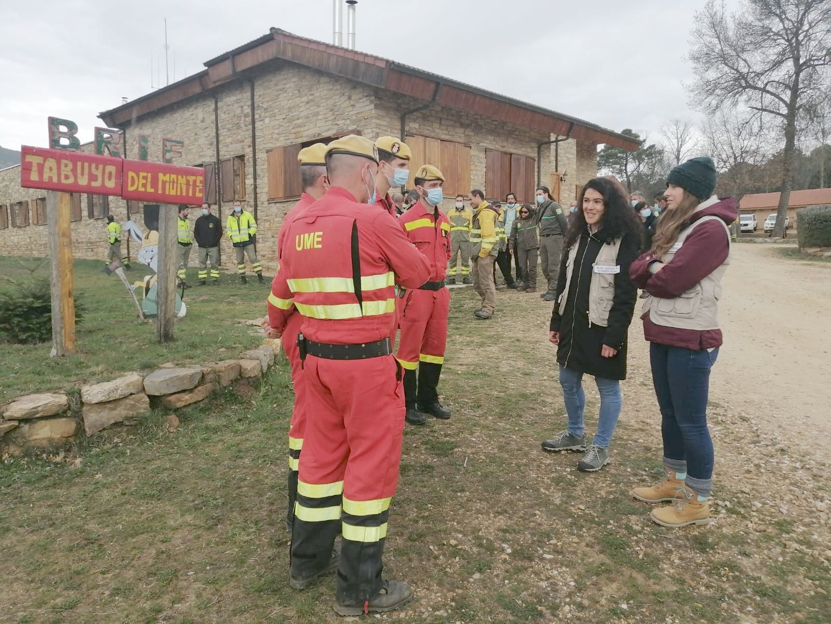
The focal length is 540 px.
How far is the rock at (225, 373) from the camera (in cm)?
472.7
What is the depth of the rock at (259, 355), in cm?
527.0
